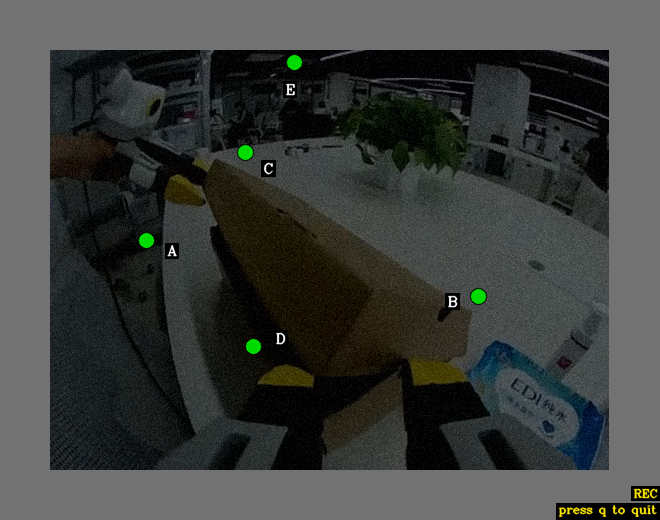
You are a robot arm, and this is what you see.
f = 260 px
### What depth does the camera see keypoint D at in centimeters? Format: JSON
{"result_cm": 27.4}

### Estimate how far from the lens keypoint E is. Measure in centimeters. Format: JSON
{"result_cm": 514.1}

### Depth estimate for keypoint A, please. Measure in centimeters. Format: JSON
{"result_cm": 204.6}

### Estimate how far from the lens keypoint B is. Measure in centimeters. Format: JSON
{"result_cm": 33.4}

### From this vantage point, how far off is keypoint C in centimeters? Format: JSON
{"result_cm": 130.6}

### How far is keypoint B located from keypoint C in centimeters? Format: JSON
{"result_cm": 137.0}

